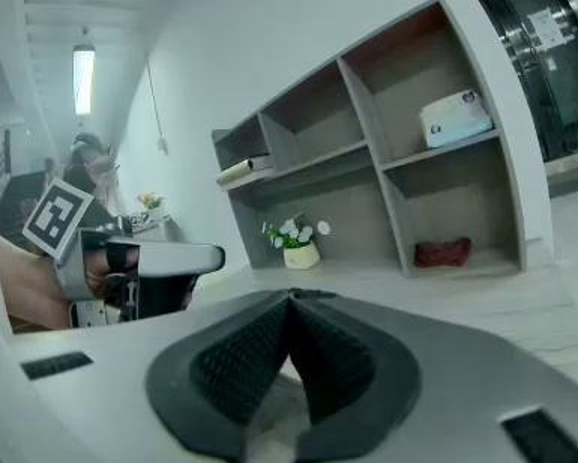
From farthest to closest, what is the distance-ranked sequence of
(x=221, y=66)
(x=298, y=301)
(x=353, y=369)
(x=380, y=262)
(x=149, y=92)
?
1. (x=149, y=92)
2. (x=221, y=66)
3. (x=380, y=262)
4. (x=298, y=301)
5. (x=353, y=369)

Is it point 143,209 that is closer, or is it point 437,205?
point 437,205

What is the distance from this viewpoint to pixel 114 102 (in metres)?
2.19

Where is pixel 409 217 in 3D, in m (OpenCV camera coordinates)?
(0.319, -0.028, 0.566)

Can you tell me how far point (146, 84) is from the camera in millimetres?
1562

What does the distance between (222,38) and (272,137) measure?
671 millimetres

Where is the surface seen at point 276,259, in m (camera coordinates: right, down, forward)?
(-0.052, 0.122, 1.005)

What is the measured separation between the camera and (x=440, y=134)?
369mm

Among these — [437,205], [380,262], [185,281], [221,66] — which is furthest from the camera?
[221,66]

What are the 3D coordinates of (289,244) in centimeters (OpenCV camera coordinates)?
(0.0, 4.4, 78.2)

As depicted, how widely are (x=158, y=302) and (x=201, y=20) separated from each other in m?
1.39

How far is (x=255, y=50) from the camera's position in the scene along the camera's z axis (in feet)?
2.32

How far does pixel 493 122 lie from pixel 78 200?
603mm

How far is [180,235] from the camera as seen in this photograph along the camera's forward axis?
6.235 feet

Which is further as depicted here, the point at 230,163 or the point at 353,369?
the point at 230,163

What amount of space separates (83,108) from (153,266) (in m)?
3.10

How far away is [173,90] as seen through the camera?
125.2 centimetres

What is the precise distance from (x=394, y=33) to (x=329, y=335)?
0.56 metres

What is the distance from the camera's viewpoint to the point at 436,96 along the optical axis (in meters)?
0.42

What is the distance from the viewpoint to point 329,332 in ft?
0.28

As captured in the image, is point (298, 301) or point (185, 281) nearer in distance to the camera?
point (298, 301)

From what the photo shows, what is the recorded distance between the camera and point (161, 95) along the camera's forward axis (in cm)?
141.2

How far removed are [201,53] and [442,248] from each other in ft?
4.53
